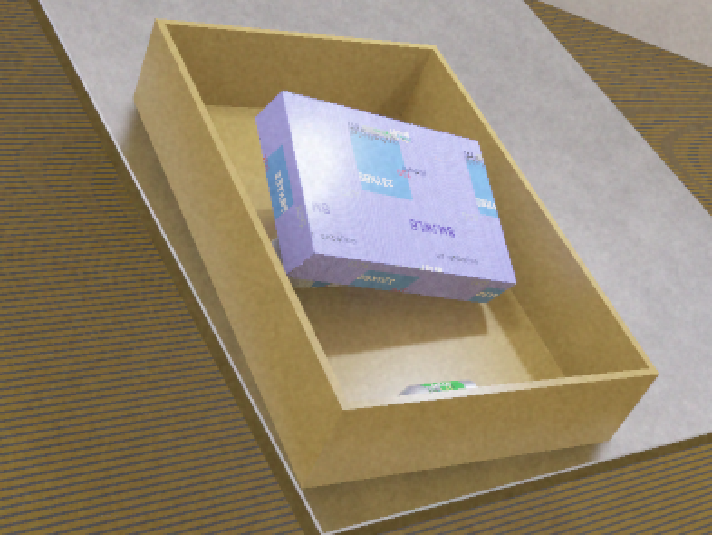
Operator: how far is the point at (182, 153) from the point at (165, 303) in real life
[feet] No need to be exact. Just the number.
Robot: 4
Operator: I'd like the distance from the camera to the box at (381, 202). [feet] No need to be exact. Just the number.
Robot: 4
Operator: The point at (182, 153) — depth? [feet] No need to be exact. Just the number.
Robot: 5
Operator: Can you tell how far the point at (281, 187) is from the camera? [feet] No need to be exact. Just the number.
Robot: 4
Operator: Could you estimate how far the point at (185, 113) is from the camera? [feet] No need to be exact. Just the number.
Robot: 4
Operator: What's the camera depth reading for the point at (165, 303)? [feet] No need to be exact. Just the number.
Robot: 8
